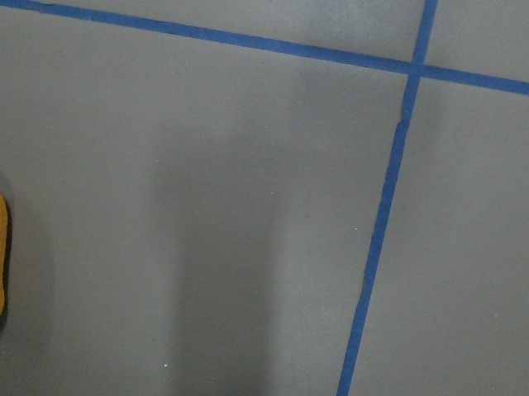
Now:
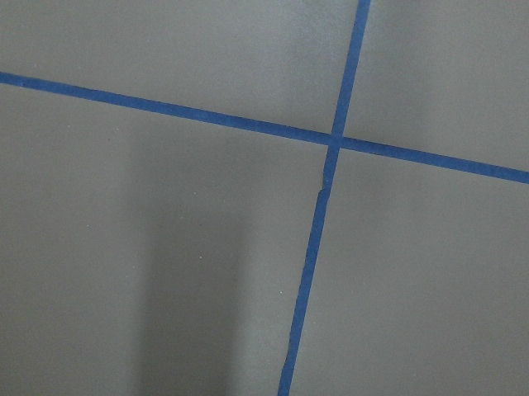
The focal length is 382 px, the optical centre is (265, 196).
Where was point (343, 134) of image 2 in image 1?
[424, 62]
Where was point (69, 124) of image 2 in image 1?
[137, 58]
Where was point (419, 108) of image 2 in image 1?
[507, 32]
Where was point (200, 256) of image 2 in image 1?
[271, 192]
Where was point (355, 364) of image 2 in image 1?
[433, 304]
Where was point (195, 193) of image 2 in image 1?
[266, 127]
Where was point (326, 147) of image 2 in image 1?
[405, 76]
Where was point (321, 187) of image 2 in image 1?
[400, 119]
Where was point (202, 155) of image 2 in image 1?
[274, 87]
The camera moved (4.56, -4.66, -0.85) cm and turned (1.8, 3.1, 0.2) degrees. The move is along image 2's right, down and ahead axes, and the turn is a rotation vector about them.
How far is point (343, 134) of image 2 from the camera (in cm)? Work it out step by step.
In image 1: (424, 62)
Lens distortion: small
With the camera's turn undone = (424, 62) rotated by (-1.8, -3.1, -0.2) degrees = (398, 77)
Parallax in y = 77 − 134 = -57 px
Pixels from centre = 77 − 196 = -119 px
Depth = (focal length × move down − pixels from centre × move ahead) ÷ parallax = (382 × (-4.66) − (-119) × (-0.85)) ÷ (-57) = (-1780.12 − 101.15) ÷ (-57) = -1881.27 ÷ (-57) = 33.0 cm
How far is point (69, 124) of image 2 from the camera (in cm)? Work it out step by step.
In image 1: (137, 58)
Lens distortion: small
With the camera's turn undone = (137, 58) rotated by (-1.8, -3.1, -0.2) degrees = (115, 69)
Parallax in y = 69 − 124 = -55 px
Pixels from centre = 69 − 196 = -127 px
Depth = (focal length × move down − pixels from centre × move ahead) ÷ parallax = (382 × (-4.66) − (-127) × (-0.85)) ÷ (-55) = (-1780.12 − 107.95) ÷ (-55) = -1888.07 ÷ (-55) = 34.3 cm
